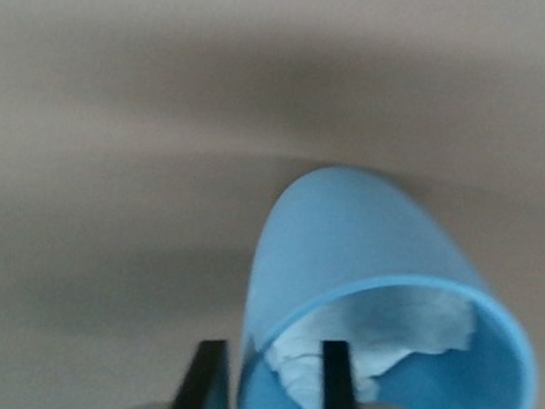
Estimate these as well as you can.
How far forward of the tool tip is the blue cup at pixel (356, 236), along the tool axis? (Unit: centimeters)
2
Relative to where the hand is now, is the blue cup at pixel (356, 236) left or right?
right
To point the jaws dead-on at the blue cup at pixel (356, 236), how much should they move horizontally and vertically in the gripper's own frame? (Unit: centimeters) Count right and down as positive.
[2, -3]
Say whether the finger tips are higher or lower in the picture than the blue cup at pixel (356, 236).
lower
